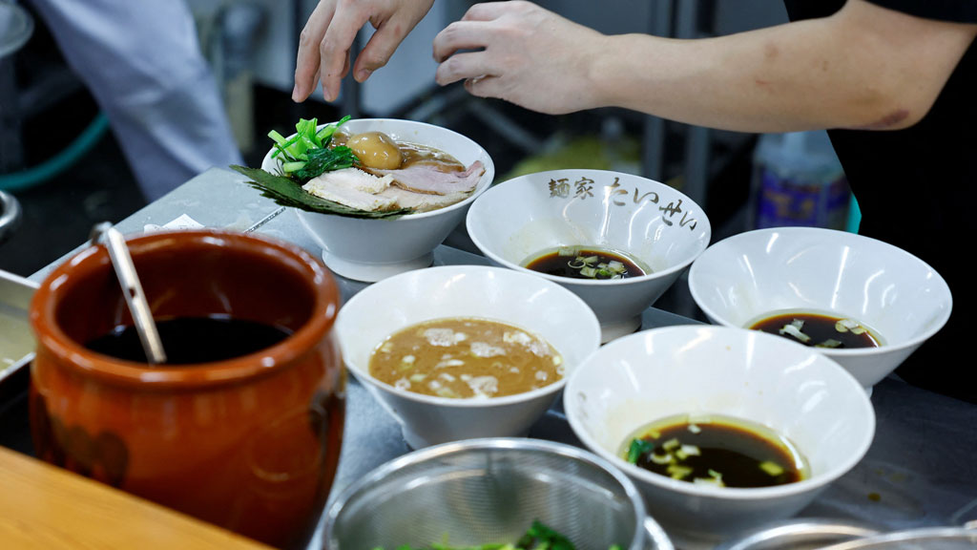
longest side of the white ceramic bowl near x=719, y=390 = 20.8 centimeters
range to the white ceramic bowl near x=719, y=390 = 103.9 centimeters
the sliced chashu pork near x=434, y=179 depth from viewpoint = 125.3 centimeters
